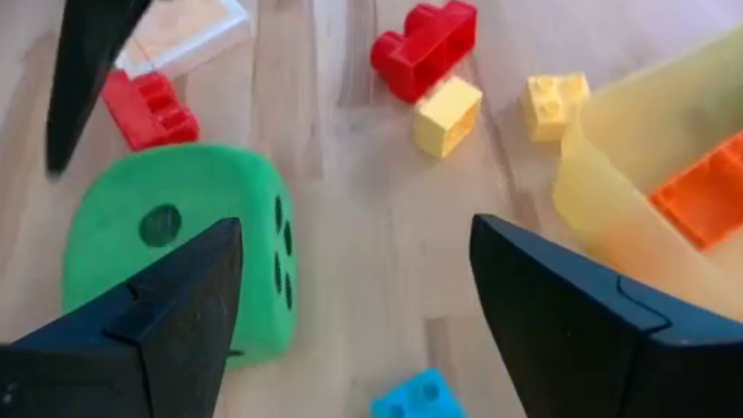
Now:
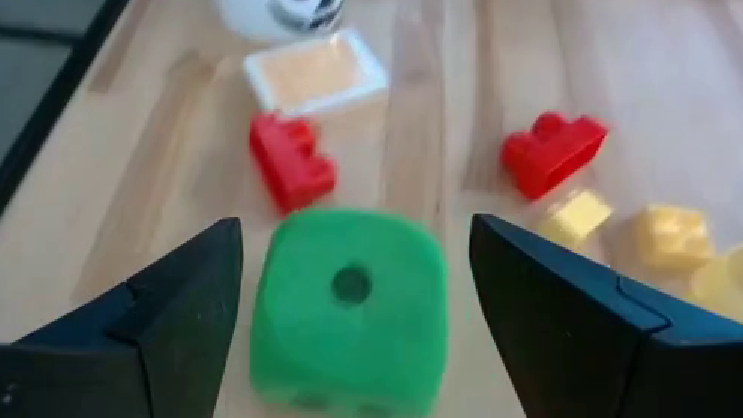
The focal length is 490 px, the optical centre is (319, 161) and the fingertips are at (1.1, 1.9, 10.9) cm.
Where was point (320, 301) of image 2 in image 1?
[128, 253]
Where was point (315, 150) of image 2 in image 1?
[173, 100]
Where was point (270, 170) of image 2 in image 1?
[124, 128]
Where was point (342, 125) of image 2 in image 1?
[208, 69]
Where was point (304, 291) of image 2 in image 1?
[112, 243]
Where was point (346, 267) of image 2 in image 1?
[156, 209]
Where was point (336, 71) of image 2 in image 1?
[192, 16]
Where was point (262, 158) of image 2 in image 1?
[116, 118]
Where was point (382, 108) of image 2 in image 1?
[249, 42]
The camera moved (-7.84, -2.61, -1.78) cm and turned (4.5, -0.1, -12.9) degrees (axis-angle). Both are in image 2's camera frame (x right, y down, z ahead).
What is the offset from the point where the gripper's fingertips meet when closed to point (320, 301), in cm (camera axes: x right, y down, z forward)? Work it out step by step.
In image 1: (128, 253)
Lens distortion: small
Without the rotation = (128, 253) rotated by (-4.5, 0.1, 12.9) degrees = (106, 247)
Disparity in x = 106 - 320 = -214 px
Pixels from centre = 106 - 319 = -213 px
Depth = (focal length × move right - pixels from centre × move ahead) / disparity = (490 × (-7.84) - (-213) × (-1.78)) / (-214) = (-3841.6 - 379.14) / (-214) = -4220.74 / (-214) = 19.7 cm
Right of the camera = (x - centre x) × depth / focal length = (320 - 319) × 19.7 / 490 = 0.0 cm
Down from the camera = (y - centre y) × depth / focal length = (301 - 161) × 19.7 / 490 = 5.6 cm
From the fingertips = (right, down, depth) - fingertips = (0.0, 5.6, 19.7) - (1.1, 1.9, 10.9) = (-1.1, 3.7, 8.8) cm
Between the fingers? no
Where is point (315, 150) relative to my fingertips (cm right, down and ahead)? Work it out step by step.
In image 1: (173, 100)
Lens distortion: small
Without the rotation = (173, 100) rotated by (-4.5, 0.1, 12.9) degrees = (188, 108)
Disparity in x = 188 - 315 = -127 px
Pixels from centre = 188 - 319 = -131 px
Depth = (focal length × move right - pixels from centre × move ahead) / disparity = (490 × (-7.84) - (-131) × (-1.78)) / (-127) = (-3841.6 - 233.18) / (-127) = -4074.78 / (-127) = 32.1 cm
Right of the camera = (x - centre x) × depth / focal length = (315 - 319) × 32.1 / 490 = -0.3 cm
Down from the camera = (y - centre y) × depth / focal length = (150 - 161) × 32.1 / 490 = -0.7 cm
From the fingertips = (right, down, depth) - fingertips = (-0.3, -0.7, 32.1) - (1.1, 1.9, 10.9) = (-1.4, -2.6, 21.2) cm
Between the fingers? no
